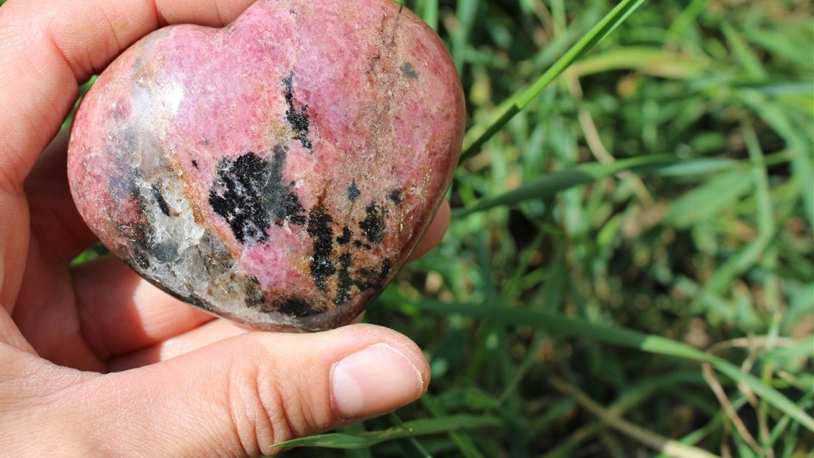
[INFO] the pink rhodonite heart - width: 0.07m
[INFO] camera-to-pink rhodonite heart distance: 0.21m
